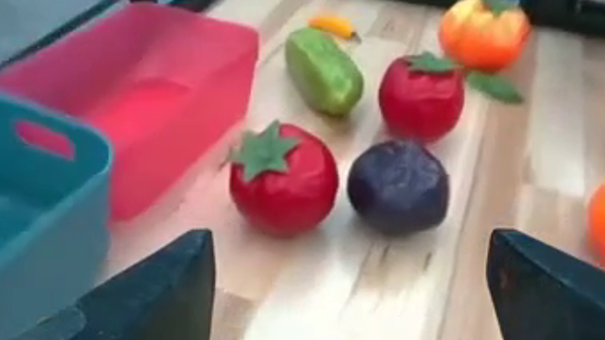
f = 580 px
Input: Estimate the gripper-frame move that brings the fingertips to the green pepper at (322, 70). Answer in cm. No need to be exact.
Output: Right: 1cm; down: 4cm; forward: 37cm
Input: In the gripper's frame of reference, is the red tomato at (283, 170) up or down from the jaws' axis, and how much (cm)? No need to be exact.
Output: Down: 6cm
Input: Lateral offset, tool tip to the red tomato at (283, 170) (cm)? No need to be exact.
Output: Left: 2cm
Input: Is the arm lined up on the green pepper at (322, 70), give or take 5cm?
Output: Yep
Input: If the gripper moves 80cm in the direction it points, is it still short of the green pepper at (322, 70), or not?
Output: Nope
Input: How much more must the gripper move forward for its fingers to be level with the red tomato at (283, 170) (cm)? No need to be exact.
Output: Approx. 21cm
